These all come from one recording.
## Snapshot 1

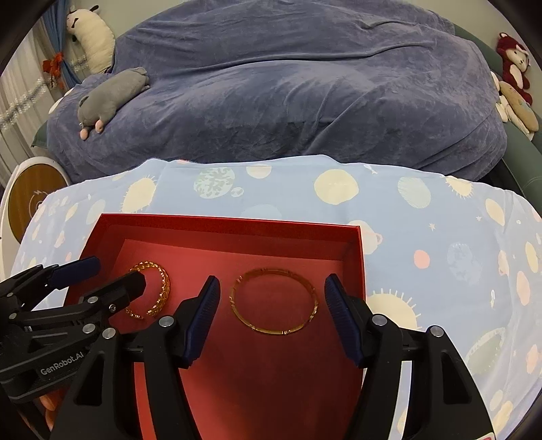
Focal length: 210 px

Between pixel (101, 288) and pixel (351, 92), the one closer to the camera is pixel (101, 288).
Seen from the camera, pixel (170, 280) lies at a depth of seventeen centimetres.
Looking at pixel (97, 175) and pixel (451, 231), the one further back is pixel (97, 175).
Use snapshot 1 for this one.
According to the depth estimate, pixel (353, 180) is twenty-one centimetres from the camera.
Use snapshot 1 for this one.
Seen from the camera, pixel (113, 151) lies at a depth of sixty-four centimetres.
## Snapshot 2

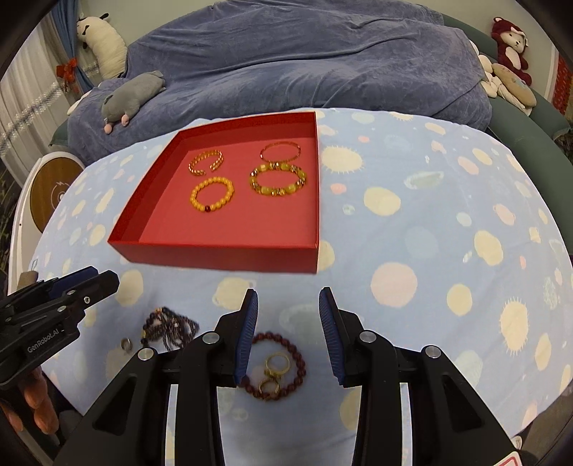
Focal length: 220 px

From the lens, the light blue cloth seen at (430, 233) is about twenty-one centimetres away.
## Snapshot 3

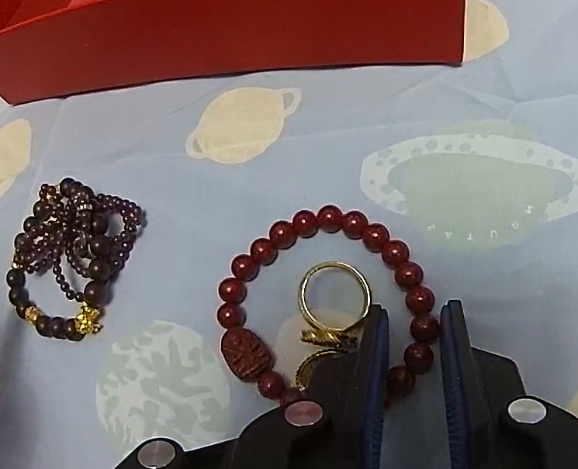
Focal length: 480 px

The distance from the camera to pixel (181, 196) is seventeen centimetres.
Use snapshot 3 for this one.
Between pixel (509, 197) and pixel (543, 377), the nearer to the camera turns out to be pixel (543, 377).
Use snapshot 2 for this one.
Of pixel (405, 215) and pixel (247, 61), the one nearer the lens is pixel (405, 215).
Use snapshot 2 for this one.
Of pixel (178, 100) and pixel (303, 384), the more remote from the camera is pixel (178, 100).
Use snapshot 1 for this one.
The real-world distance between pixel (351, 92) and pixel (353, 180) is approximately forty-eight centimetres.
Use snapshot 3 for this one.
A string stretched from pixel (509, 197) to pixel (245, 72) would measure eleven centimetres.
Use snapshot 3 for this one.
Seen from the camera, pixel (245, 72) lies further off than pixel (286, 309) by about four centimetres.
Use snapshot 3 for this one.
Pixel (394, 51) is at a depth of fifteen centimetres.
